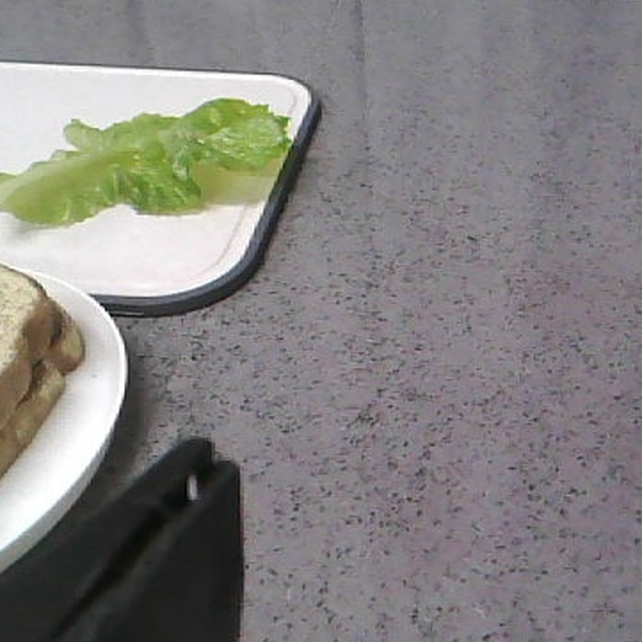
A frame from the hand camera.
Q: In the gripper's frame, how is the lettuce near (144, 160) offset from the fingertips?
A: left by 0.163 metres, down by 0.048 metres and forward by 0.362 metres
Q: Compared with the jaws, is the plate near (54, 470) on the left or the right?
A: left
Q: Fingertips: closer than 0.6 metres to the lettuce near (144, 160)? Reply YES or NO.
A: YES
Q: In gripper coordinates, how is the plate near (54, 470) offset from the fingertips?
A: left by 0.144 metres, down by 0.116 metres and forward by 0.175 metres
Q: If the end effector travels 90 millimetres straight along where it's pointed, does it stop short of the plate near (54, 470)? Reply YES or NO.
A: YES
